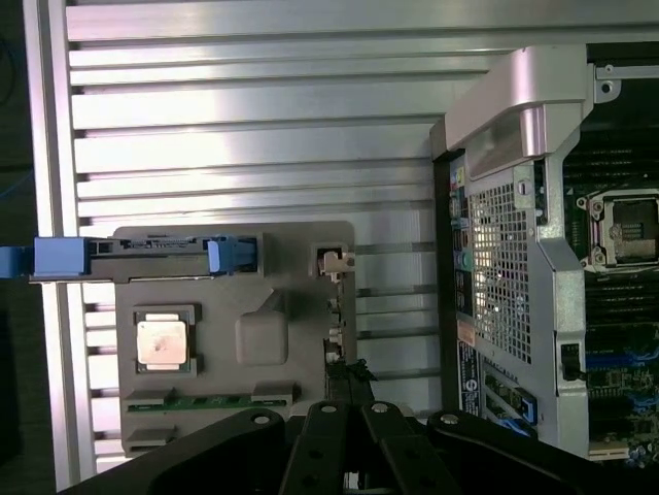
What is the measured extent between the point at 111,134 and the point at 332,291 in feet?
0.82

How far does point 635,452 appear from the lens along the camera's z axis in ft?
1.20

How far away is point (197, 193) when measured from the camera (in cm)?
37.5

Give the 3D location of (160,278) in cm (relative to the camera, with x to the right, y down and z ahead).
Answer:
(-9.2, 1.5, 22.0)

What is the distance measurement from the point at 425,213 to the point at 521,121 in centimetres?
16.1

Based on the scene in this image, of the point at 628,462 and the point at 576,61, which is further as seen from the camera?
the point at 628,462

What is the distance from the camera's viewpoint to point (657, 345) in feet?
1.21

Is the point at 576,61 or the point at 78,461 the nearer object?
the point at 576,61

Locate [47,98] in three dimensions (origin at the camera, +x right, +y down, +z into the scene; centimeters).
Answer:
(-26.0, -14.2, 37.1)

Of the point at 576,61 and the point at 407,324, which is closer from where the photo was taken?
the point at 576,61

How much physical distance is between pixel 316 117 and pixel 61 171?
0.24 meters

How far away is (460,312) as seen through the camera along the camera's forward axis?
354mm

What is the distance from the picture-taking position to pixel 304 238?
372mm

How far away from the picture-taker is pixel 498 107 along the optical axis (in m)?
0.23

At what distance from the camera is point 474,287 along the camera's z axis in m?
0.32

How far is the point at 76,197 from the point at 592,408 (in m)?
0.51

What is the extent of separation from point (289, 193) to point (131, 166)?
149 millimetres

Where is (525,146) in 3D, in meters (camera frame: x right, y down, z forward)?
(0.109, -0.058, 0.224)

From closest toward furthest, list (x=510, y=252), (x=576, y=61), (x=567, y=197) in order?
(x=576, y=61), (x=510, y=252), (x=567, y=197)

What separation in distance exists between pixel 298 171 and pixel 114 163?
6.70 inches

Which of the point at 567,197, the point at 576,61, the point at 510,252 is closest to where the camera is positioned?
the point at 576,61

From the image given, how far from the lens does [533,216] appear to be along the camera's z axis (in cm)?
22.8

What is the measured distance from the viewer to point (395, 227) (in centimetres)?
37.9
